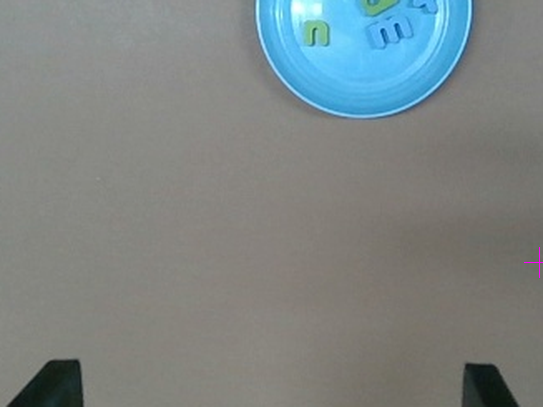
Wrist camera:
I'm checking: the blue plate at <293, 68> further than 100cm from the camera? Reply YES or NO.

NO

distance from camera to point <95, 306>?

69.4cm

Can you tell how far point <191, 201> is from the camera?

65.9cm

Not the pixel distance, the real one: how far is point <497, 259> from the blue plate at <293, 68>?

28.1cm

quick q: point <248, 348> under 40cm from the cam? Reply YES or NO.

NO

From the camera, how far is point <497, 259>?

64.3cm

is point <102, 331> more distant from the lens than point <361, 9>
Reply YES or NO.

YES

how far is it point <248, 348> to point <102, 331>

15.5cm

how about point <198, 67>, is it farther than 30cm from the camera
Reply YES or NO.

YES

